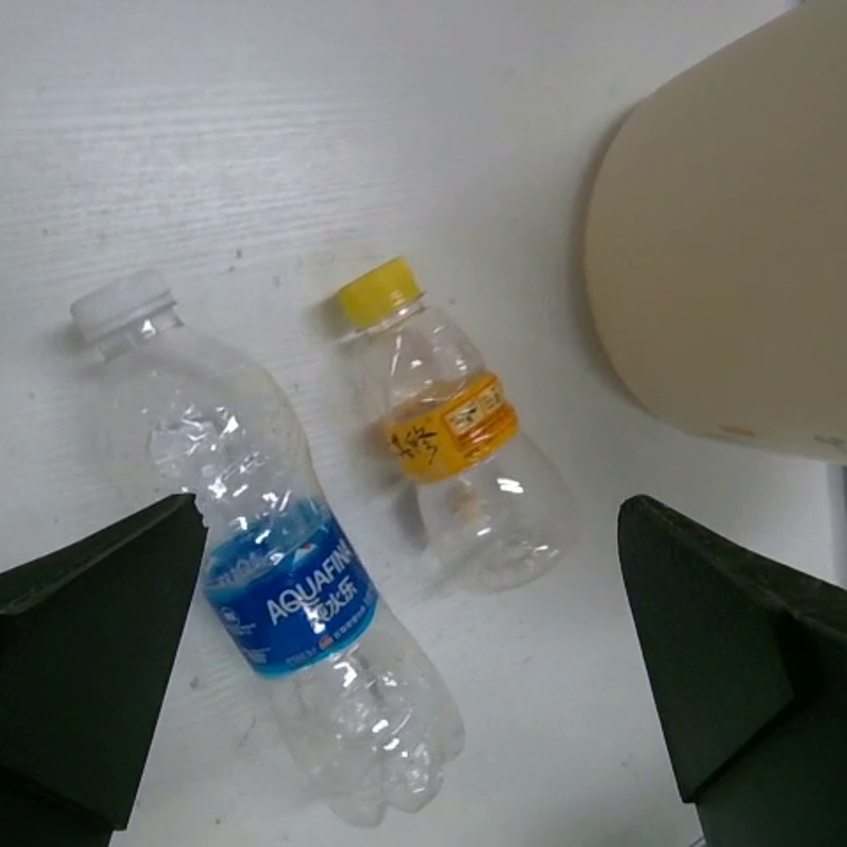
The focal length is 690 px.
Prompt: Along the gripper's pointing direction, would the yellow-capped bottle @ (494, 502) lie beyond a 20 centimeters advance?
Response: No

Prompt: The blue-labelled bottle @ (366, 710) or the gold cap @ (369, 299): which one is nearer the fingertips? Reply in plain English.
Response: The fingertips lie closer to one of the blue-labelled bottle @ (366, 710) and the gold cap @ (369, 299): the gold cap.

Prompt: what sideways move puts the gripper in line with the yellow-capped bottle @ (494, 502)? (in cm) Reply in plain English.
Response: The lateral offset of the yellow-capped bottle @ (494, 502) from the gripper fingertips is 3.1 centimeters right.

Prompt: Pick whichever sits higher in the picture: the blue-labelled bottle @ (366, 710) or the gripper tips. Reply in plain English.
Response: The gripper tips are higher in the picture.

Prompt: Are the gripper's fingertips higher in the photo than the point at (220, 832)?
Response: Yes.

